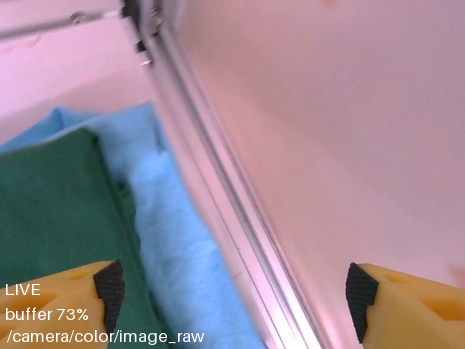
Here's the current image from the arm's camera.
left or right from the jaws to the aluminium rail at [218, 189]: left
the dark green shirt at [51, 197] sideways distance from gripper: left 9.8 cm
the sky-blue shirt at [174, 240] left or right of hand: left
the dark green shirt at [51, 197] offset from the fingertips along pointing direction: 6.0 cm
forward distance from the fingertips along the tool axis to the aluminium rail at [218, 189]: 11.1 cm
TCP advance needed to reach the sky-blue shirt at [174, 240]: 6.9 cm
